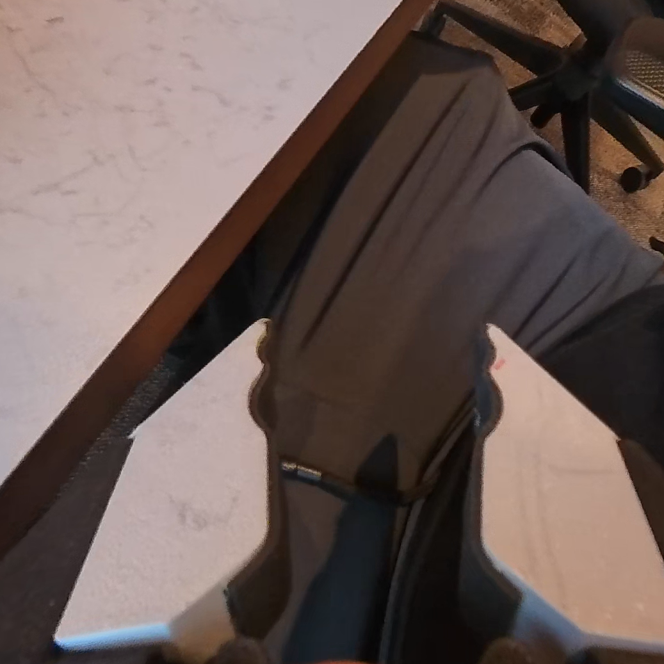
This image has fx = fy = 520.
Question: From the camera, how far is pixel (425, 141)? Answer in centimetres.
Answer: About 26.0 cm.

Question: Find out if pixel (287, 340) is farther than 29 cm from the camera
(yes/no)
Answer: No

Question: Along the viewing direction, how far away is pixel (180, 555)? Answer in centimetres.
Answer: It's 7.1 cm away.

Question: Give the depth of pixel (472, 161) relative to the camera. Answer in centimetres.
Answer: Looks like 26.6 cm.

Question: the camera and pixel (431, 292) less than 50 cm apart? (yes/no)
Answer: Yes

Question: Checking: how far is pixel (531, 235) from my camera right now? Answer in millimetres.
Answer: It's roughly 260 mm from the lens.

